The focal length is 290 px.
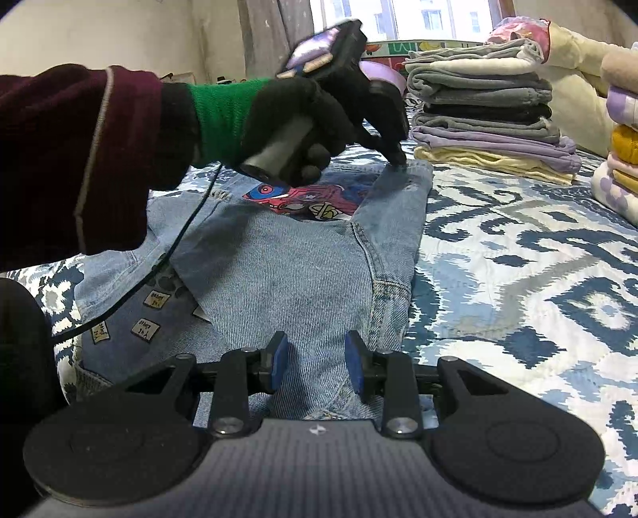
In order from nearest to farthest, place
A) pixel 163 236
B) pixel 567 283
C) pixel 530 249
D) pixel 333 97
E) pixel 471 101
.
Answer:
1. pixel 567 283
2. pixel 530 249
3. pixel 333 97
4. pixel 163 236
5. pixel 471 101

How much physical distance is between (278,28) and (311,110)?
189.2 cm

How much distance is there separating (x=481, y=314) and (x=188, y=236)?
249mm

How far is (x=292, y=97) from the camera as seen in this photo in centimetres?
19.1

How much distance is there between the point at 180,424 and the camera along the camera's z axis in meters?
0.052

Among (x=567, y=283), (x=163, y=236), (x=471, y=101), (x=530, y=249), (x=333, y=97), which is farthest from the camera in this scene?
(x=471, y=101)

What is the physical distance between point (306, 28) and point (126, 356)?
1985 mm

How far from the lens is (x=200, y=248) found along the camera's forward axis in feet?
0.767

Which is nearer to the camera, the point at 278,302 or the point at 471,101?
the point at 278,302

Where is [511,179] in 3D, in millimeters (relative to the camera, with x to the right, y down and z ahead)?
(277, -126, 340)

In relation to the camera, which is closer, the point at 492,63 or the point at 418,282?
the point at 418,282

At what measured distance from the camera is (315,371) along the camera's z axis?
0.130 metres

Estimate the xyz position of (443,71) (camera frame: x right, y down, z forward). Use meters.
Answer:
(0.200, -0.308, 0.356)

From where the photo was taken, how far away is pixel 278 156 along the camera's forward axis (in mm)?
205

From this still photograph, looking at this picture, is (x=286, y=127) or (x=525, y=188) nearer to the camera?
(x=286, y=127)

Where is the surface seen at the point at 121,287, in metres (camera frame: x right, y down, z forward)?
(-0.177, 0.017, 0.231)

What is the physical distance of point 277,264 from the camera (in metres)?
0.191

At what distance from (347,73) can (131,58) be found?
2050 mm

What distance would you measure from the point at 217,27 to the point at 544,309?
253.6 centimetres

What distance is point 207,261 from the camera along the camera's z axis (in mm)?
214

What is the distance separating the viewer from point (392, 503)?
0.035 meters

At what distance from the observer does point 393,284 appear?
0.565ft

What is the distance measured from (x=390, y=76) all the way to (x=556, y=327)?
1489mm
